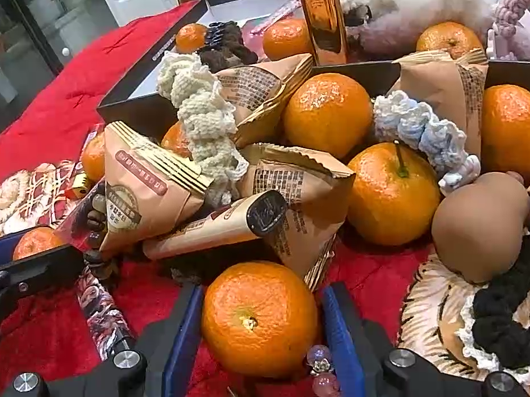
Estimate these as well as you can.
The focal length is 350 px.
Width-wise, the mandarin near (259, 313) comes in at 3.7 cm.
The mandarin near (259, 313) appears at a camera distance of 10.2 cm.
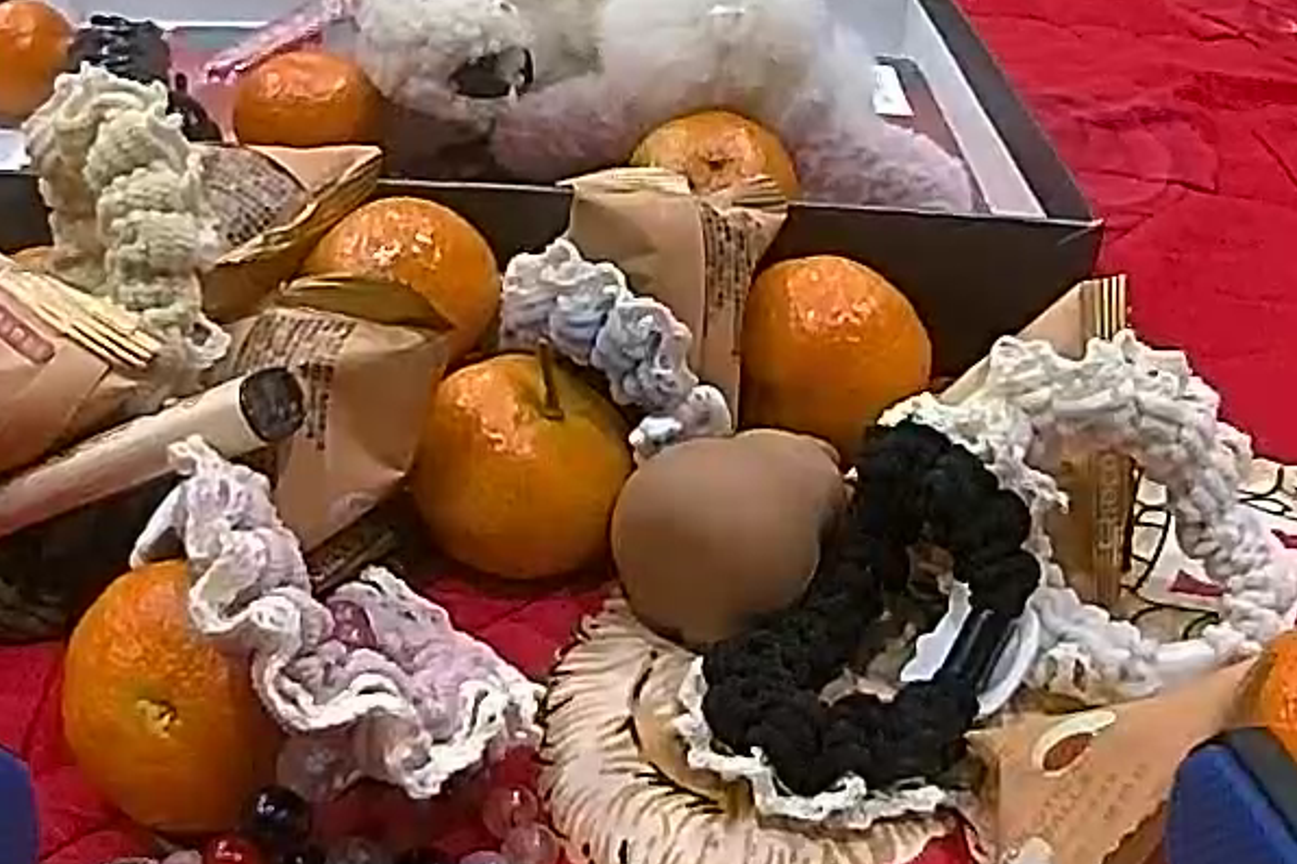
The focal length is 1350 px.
Width-wise, the brown egg near (719, 527) comes in at 4.1 cm.
The brown egg near (719, 527) appears at a camera distance of 21.4 cm.
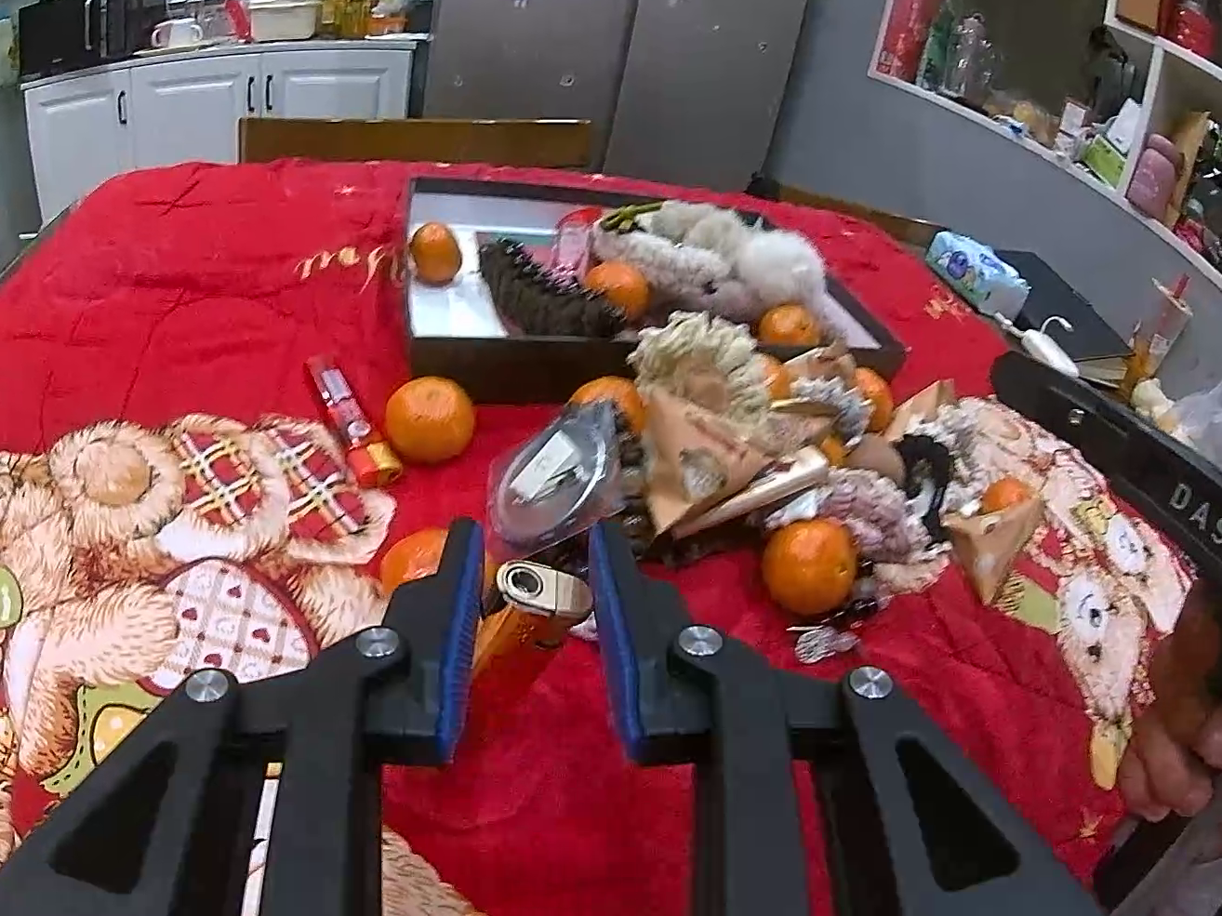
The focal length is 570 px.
Width-wise, the orange near (431, 415) comes in at 3.8 cm.
The orange near (431, 415) appears at a camera distance of 23.1 cm.
